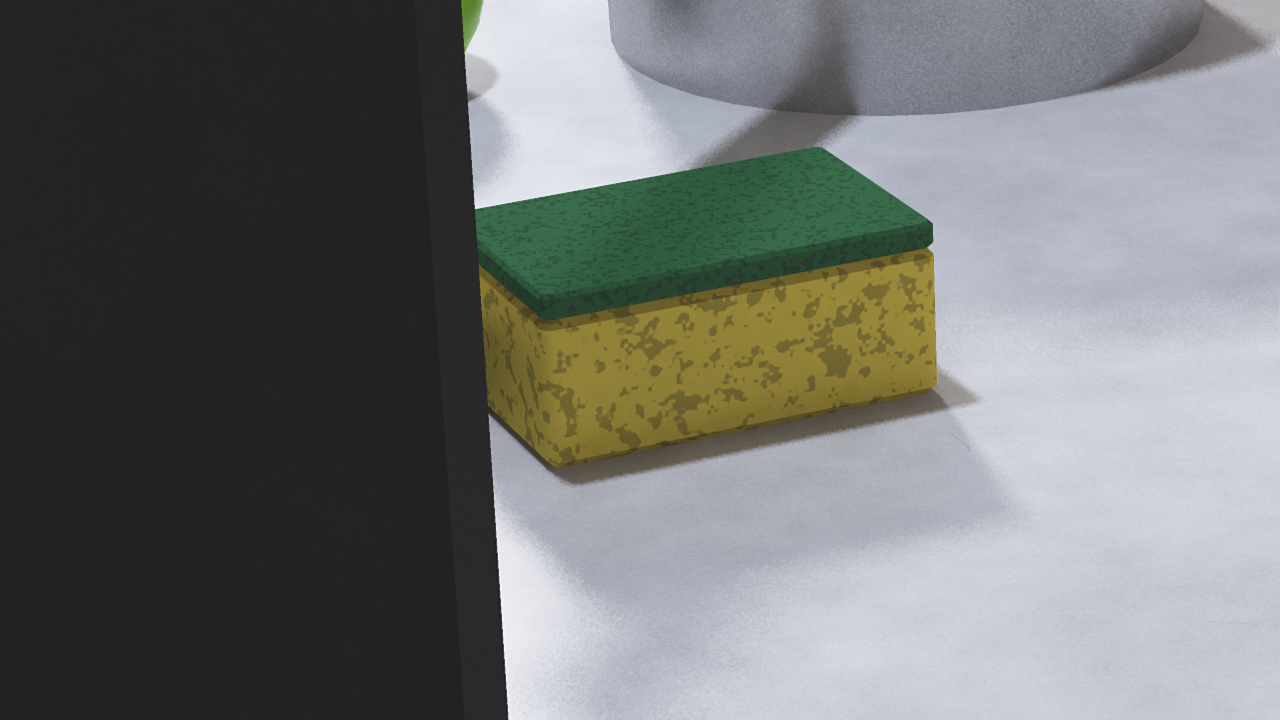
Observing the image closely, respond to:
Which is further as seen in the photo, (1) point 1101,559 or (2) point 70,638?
(1) point 1101,559

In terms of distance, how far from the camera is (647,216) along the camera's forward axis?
100.1 centimetres

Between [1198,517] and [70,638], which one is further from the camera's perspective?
[1198,517]

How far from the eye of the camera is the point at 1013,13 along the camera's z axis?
1177 millimetres

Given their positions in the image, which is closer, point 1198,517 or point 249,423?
point 249,423

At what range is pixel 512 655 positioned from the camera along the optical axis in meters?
0.888

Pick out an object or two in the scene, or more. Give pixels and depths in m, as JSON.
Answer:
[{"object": "sponge", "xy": [702, 304], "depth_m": 0.973}]

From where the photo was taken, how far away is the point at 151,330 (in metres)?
0.599

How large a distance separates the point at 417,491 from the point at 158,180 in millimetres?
55

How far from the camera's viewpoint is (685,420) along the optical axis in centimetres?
98.1

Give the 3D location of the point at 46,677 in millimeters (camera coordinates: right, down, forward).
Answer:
(-84, 45, 640)

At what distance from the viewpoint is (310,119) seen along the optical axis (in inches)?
22.22

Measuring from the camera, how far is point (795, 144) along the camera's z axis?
116.7 centimetres

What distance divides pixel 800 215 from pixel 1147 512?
0.366 ft

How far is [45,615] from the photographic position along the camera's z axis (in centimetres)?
63.5

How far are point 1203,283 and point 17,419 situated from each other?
0.487 metres

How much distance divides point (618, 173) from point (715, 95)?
0.061m

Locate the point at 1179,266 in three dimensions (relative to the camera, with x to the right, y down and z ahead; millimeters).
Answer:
(128, -22, 1071)
